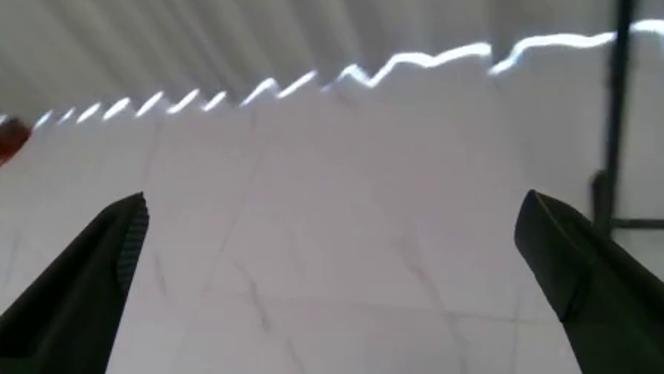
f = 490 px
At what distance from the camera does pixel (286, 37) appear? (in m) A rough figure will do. 1.6 m.
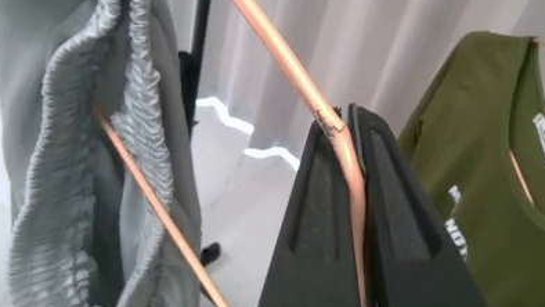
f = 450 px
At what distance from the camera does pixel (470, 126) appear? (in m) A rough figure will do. 0.6 m.
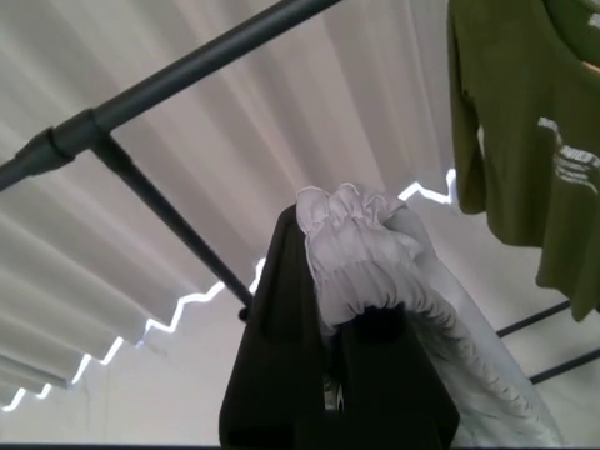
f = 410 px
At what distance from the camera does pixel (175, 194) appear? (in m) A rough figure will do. 1.3 m.
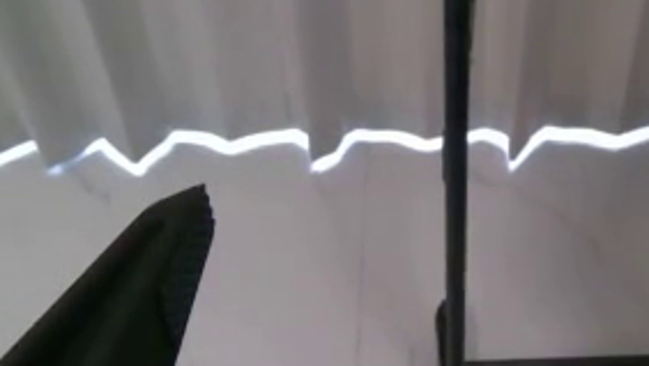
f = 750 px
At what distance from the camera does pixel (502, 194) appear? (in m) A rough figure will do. 1.5 m.
